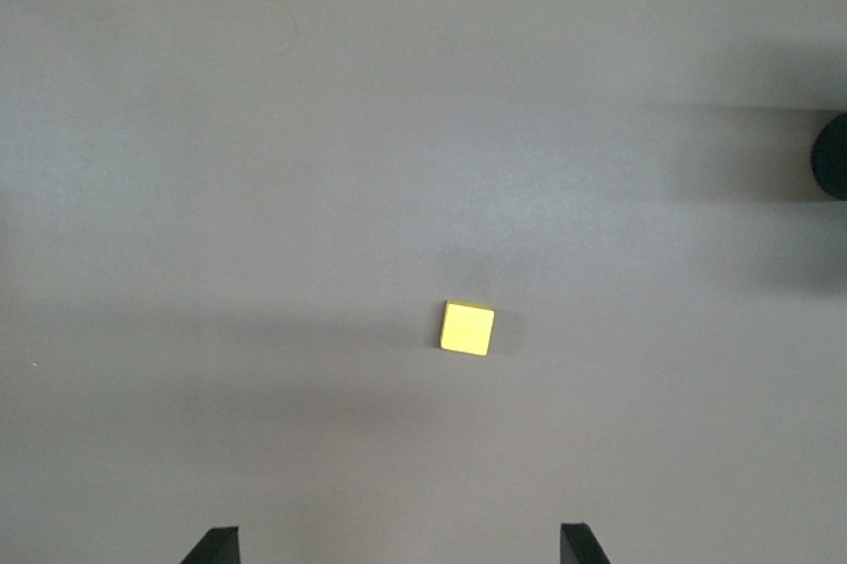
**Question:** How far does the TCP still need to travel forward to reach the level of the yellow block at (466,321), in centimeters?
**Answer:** 42.2 centimeters.

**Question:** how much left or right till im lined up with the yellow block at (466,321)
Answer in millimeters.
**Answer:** Right: 46 millimeters.

